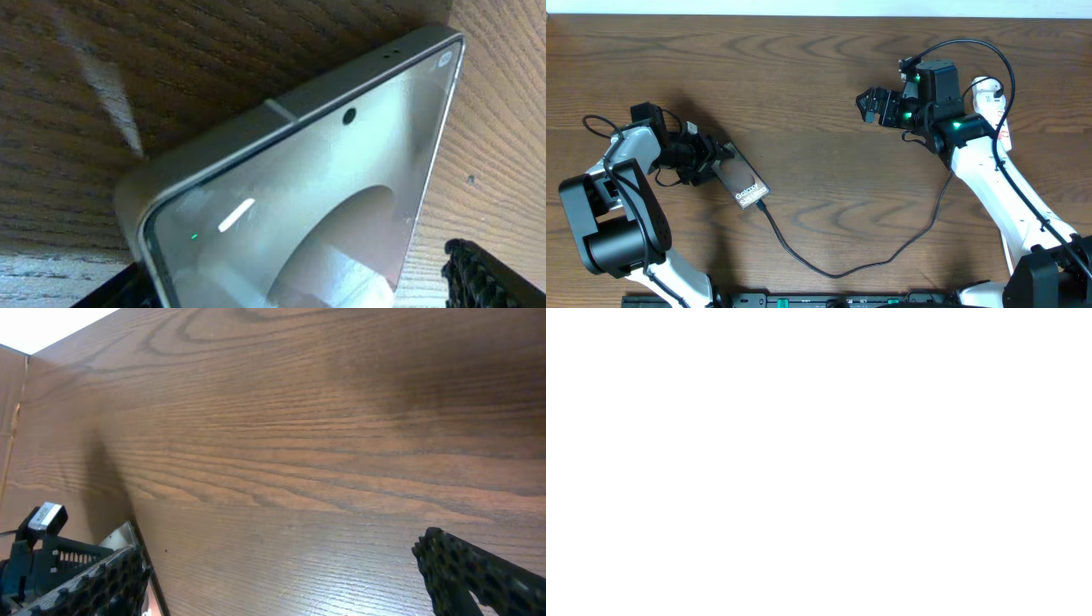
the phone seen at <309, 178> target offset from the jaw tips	0.2 cm left, 2.2 cm up and 0.1 cm forward.
